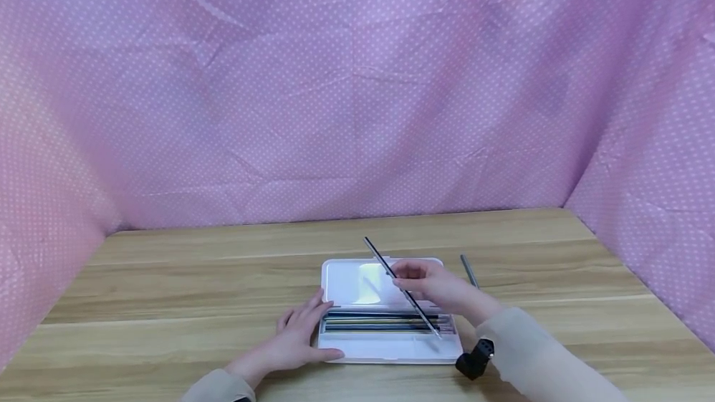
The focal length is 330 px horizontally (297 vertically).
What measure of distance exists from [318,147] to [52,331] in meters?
0.56

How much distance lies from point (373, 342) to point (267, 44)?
54.4cm

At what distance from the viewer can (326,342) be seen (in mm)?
461

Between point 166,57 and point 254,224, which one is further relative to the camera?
point 254,224

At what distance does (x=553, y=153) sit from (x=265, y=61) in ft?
1.85

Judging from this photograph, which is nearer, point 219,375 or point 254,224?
point 219,375

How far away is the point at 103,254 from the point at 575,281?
87.7 cm

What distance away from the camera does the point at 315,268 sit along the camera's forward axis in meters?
0.60

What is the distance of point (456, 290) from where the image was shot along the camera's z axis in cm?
40.9

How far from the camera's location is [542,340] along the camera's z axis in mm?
350

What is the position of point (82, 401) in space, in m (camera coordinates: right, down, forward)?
(-0.361, 0.292, 0.392)

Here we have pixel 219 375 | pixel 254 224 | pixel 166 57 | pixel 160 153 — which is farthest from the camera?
pixel 254 224

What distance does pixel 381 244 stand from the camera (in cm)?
65.2

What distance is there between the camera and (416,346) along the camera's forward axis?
46.8cm

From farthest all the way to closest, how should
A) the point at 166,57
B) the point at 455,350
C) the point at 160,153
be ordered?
1. the point at 160,153
2. the point at 166,57
3. the point at 455,350

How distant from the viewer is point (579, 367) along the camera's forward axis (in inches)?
12.82

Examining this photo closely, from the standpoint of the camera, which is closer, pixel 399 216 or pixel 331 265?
pixel 331 265

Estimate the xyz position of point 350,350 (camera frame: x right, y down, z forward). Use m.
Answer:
(-0.010, 0.230, 0.447)

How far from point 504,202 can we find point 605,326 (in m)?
0.32

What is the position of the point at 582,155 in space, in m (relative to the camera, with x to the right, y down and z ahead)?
(0.442, -0.097, 0.698)

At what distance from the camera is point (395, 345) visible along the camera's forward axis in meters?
0.47

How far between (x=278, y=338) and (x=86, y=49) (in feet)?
1.85

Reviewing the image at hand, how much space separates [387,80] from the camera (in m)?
0.55
